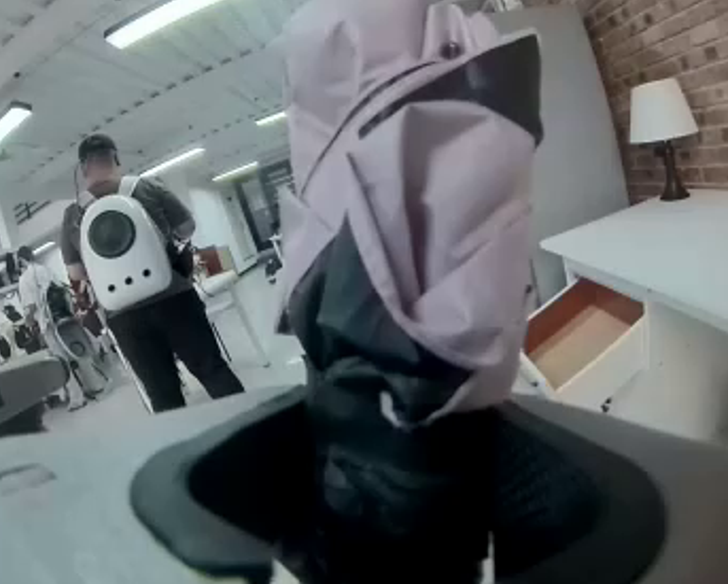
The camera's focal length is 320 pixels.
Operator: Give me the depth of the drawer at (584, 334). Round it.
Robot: ~0.80 m
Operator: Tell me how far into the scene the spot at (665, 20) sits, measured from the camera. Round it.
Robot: ~0.50 m
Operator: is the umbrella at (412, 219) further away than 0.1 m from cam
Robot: no
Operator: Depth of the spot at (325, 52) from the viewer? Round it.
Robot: ~0.07 m
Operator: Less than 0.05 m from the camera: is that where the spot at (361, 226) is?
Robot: no
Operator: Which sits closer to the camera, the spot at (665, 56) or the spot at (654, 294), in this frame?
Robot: the spot at (654, 294)
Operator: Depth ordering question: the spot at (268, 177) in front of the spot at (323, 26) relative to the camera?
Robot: no
